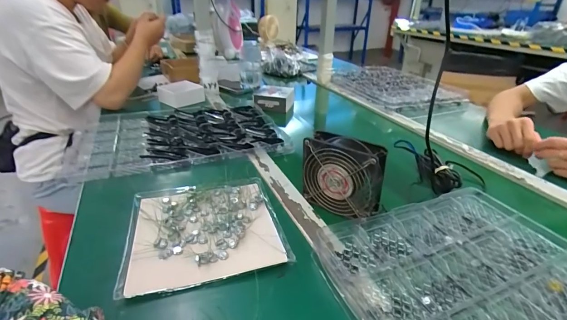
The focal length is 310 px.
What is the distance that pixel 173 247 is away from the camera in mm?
410

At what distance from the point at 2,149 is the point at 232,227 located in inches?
41.64

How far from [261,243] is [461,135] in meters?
0.892

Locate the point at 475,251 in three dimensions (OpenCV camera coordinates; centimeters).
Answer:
(25.1, 11.9, 40.6)

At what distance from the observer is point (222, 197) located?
0.506 meters

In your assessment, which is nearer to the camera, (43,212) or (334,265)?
(334,265)

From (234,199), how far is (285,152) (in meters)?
0.207

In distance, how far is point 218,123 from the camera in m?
0.788

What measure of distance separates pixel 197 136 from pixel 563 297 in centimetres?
66.8

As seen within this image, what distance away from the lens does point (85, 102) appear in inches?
33.47

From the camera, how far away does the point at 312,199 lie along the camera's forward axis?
52.1cm

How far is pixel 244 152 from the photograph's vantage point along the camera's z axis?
2.124ft

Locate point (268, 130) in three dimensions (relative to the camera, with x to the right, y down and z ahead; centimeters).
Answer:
(-3.7, -7.3, 76.2)

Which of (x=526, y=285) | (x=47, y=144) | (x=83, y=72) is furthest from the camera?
(x=47, y=144)

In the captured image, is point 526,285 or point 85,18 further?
point 85,18

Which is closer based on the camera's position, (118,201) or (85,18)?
(118,201)

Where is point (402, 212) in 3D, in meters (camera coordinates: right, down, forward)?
(0.174, 0.077, 0.452)

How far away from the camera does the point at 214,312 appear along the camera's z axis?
13.09 inches

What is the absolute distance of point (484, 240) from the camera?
1.381ft

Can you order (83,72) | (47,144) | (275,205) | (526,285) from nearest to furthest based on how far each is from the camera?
1. (526,285)
2. (275,205)
3. (83,72)
4. (47,144)

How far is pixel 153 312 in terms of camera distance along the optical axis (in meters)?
0.343

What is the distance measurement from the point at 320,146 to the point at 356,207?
0.351 feet

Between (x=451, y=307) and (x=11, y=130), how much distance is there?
1359mm
